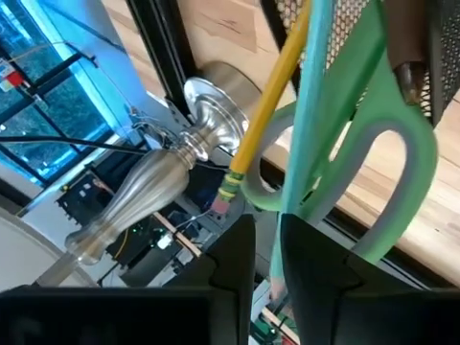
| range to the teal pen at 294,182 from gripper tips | 2 centimeters |
